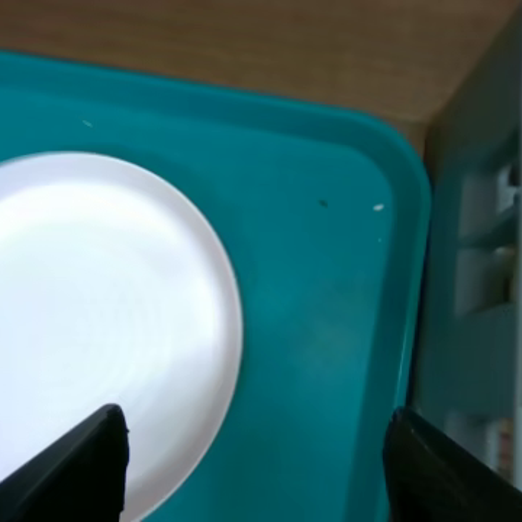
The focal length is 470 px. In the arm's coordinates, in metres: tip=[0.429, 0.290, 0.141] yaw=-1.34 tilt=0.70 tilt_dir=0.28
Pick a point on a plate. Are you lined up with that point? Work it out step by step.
Plate: at (42, 334)
Going straight down, the gripper lands at: (266, 407)
Gap right in the image ≈ -0.119 m
Gap up in the image ≈ 0.036 m
Image right, in the arm's axes = (cos(yaw), sin(yaw)) = (cos(-1.34), sin(-1.34)) = (0.229, -0.973)
Image up, in the arm's axes = (-sin(yaw), cos(yaw)) = (0.973, 0.229)
Move = gap right · image right + gap up · image up = -0.119 · (0.229, -0.973) + 0.036 · (0.973, 0.229) = (0.008, 0.124) m
New position = tip + move = (0.429, 0.290) + (0.008, 0.124) = (0.437, 0.414) m
Distance to move = √(0.008² + 0.124²) = 0.124 m
Lined up (within 0.02 m)? 0.124 ≥ 0.02, so no
